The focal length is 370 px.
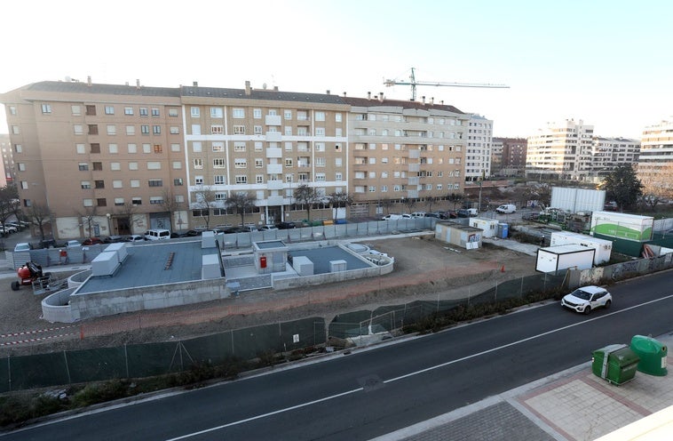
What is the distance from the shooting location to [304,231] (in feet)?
126

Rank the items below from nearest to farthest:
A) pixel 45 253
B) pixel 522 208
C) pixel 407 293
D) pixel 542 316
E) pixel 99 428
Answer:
1. pixel 99 428
2. pixel 542 316
3. pixel 407 293
4. pixel 45 253
5. pixel 522 208

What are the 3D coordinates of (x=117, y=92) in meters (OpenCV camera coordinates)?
(-25.25, -14.70, 42.28)

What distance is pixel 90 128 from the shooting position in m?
41.4

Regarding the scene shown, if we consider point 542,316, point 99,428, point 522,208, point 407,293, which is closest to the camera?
point 99,428

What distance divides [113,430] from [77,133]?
40.4 metres

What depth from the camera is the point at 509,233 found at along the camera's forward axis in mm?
40656

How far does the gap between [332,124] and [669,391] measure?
45517 mm

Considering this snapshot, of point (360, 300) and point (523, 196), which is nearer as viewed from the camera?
point (360, 300)

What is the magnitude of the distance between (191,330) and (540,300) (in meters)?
19.2

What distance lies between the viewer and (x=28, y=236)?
144 feet

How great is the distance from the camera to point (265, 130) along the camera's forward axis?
4812 cm

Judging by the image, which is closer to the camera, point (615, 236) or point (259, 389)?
point (259, 389)

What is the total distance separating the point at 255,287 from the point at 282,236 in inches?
553

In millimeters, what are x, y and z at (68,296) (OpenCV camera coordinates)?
(-16358, 4639, 22391)

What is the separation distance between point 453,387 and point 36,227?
164 ft

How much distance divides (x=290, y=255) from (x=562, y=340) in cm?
2007

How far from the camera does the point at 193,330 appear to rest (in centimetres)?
1836

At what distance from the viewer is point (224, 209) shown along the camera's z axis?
1833 inches

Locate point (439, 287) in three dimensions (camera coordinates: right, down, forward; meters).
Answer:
(6.78, 4.43, 24.22)

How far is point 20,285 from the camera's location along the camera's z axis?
25.1m

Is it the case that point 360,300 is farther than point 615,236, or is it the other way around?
point 615,236

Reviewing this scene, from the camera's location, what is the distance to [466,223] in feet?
145
